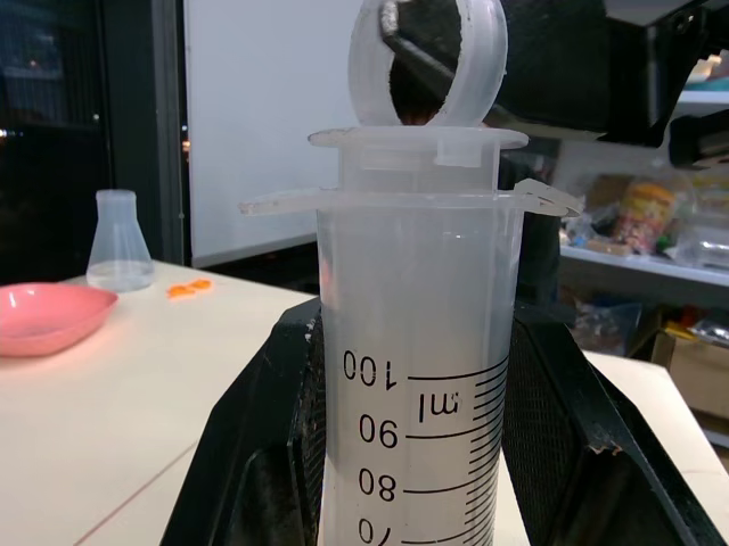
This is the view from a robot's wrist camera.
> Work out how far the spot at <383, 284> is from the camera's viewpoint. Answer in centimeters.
7.1
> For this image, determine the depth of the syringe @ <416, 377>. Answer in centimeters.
7.3
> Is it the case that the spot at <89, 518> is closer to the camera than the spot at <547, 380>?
Nope
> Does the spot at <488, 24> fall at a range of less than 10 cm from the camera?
Yep
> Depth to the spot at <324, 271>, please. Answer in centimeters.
7.8
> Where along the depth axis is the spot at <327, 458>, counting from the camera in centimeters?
8.6
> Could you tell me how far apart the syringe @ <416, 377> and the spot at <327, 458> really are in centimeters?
2.8
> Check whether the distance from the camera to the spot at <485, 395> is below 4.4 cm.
Nope
